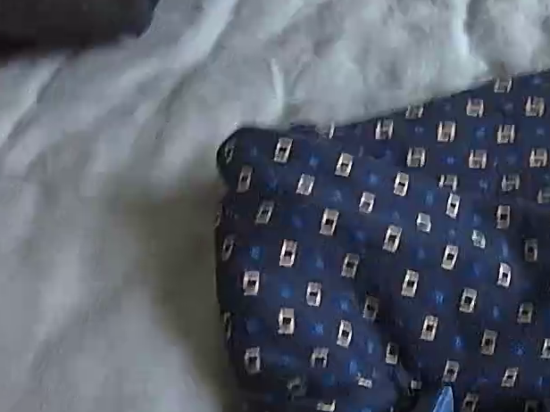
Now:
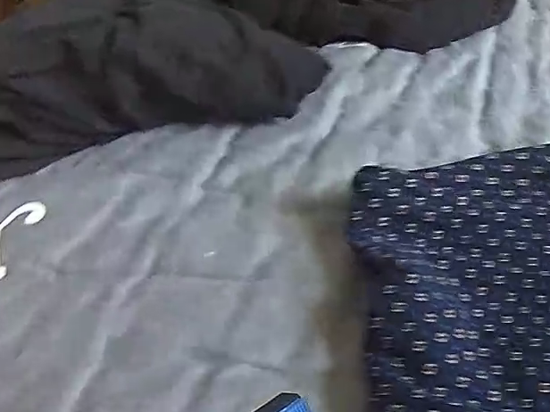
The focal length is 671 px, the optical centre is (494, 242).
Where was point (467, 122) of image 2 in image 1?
[448, 25]
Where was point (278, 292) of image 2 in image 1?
out of view
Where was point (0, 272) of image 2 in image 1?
out of view
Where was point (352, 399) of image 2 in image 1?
out of view
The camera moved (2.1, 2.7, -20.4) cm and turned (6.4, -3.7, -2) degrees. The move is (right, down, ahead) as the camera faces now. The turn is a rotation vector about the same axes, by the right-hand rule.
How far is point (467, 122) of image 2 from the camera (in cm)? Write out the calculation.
Same point in image 1: (448, 25)
Lens distortion: too large to triangulate
Depth ≈ 49.2 cm
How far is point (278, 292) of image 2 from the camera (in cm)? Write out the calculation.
Same point in image 1: out of view, so can't triangulate
Depth ≈ 33.4 cm
